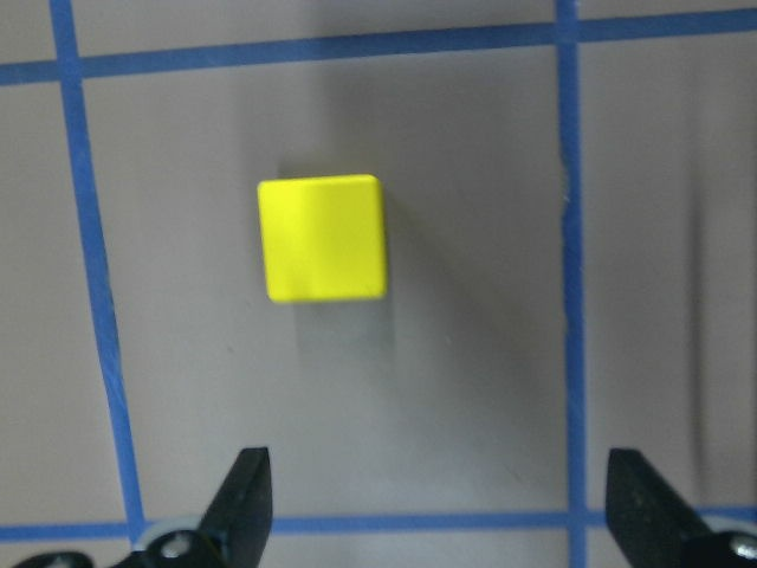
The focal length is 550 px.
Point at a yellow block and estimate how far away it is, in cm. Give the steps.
Pixel: (322, 237)
Edges: (319, 176), (326, 300)
Span in the image = sqrt((326 - 319)^2 + (300 - 176)^2) = 124 px
Real span: about 5.1 cm
Depth = focal length * real span / span in the image = 550 * 5.1 / 124 = 22.6 cm
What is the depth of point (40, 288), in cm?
28.1
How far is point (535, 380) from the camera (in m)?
0.28
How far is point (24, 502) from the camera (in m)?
0.30
